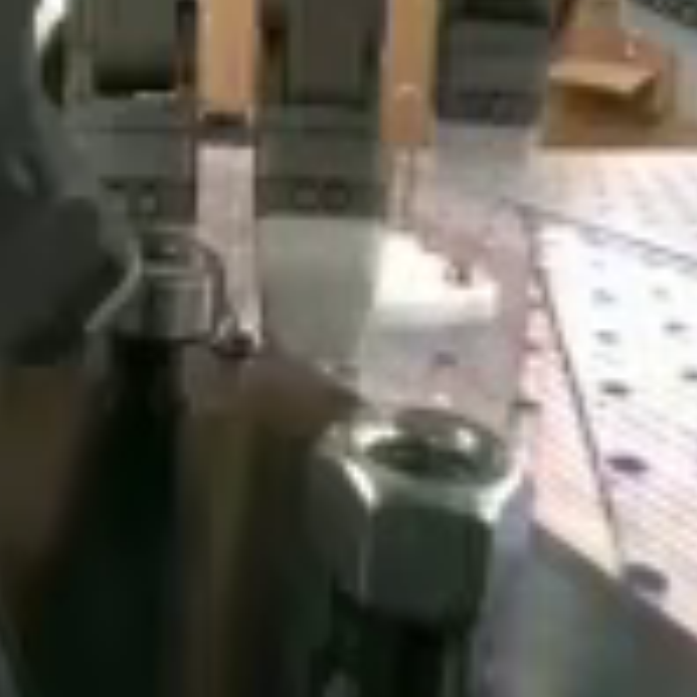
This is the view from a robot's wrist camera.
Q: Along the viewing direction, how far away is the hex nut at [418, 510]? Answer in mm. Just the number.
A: 83
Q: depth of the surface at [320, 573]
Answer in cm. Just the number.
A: 11.3
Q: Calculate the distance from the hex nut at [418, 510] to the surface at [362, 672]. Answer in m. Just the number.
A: 0.014
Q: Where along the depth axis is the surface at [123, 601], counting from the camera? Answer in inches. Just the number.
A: 4.1
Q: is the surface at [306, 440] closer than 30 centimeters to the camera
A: yes
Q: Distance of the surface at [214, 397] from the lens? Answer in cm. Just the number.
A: 15.6
